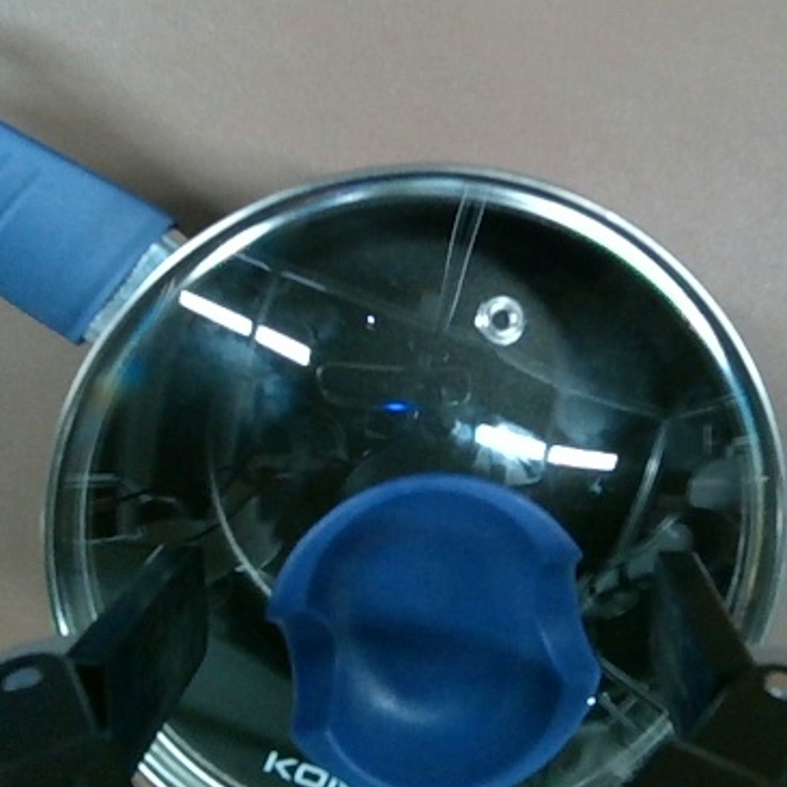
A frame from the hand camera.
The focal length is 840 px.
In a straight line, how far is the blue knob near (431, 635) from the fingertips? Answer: 1.2 cm
